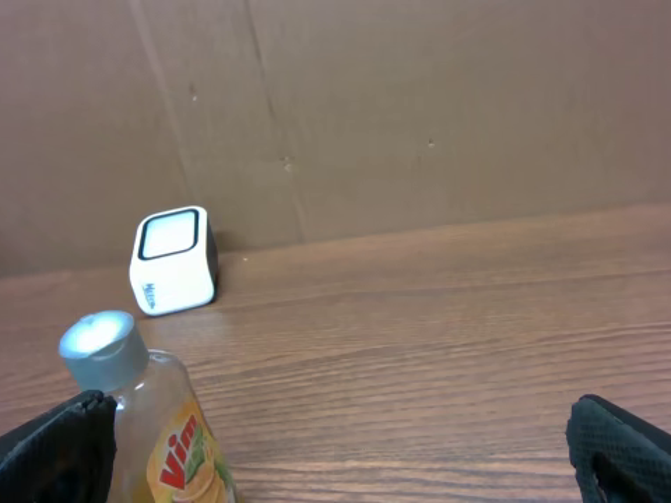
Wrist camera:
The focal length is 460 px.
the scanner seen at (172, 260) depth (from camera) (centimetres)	52.9
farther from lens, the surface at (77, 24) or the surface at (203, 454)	surface at (77, 24)
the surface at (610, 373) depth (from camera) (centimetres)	32.6
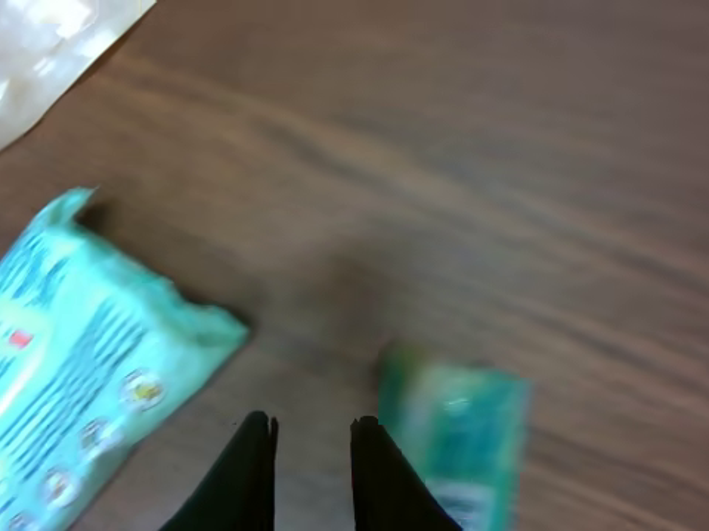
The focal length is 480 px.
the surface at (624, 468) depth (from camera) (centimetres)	15.8
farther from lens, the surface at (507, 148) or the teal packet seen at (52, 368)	surface at (507, 148)
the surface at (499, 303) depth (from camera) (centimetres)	16.3
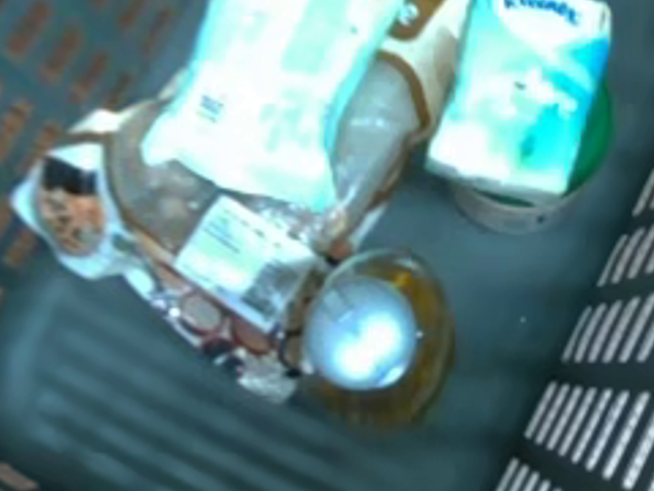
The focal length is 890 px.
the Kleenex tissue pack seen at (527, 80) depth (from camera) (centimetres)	30.5
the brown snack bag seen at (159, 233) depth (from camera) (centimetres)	39.4
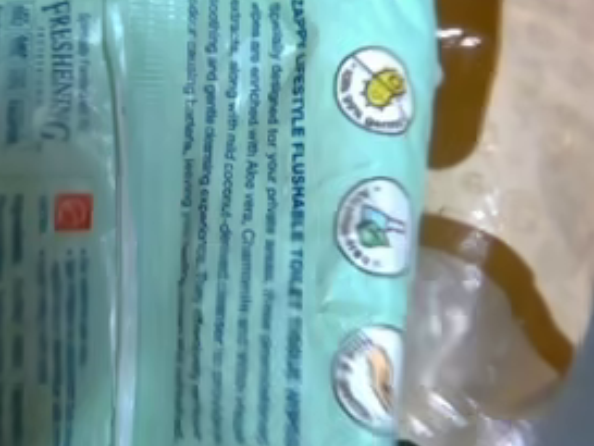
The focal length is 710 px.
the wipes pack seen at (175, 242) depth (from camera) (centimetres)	8.0
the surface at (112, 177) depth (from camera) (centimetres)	8.0
